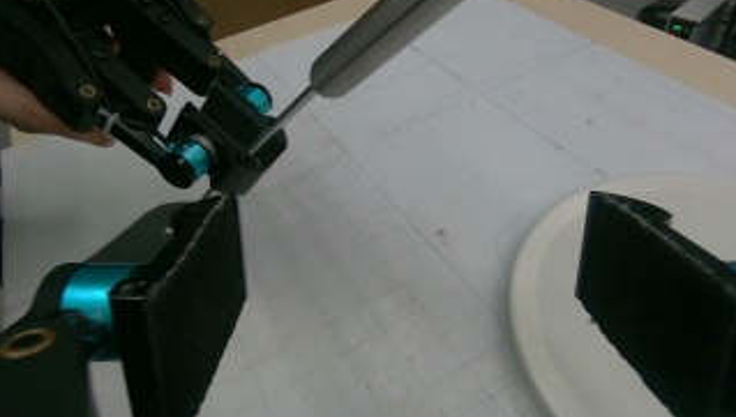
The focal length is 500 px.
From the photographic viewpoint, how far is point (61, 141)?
0.44m

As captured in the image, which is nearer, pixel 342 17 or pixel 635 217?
pixel 635 217

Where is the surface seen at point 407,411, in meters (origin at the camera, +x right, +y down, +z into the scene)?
(0.019, 0.097, 0.240)

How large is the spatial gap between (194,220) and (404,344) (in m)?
0.20

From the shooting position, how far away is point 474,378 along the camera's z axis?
0.811 ft

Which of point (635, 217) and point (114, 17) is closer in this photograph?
point (635, 217)

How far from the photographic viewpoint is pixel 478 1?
535 mm

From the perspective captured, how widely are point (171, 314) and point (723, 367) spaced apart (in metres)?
0.08

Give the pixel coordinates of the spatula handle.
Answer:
(414,3)

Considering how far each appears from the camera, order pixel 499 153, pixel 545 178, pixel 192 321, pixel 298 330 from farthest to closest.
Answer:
pixel 499 153
pixel 545 178
pixel 298 330
pixel 192 321

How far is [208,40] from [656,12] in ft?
6.47

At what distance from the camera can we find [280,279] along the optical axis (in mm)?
303

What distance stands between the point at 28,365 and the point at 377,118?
36.6 cm

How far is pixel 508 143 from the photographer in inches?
14.42

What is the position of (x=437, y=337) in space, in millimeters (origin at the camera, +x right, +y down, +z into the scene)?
(36, 68, 265)

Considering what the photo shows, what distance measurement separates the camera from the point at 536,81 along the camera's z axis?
41.9 centimetres

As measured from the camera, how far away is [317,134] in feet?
1.31

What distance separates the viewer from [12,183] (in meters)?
0.40
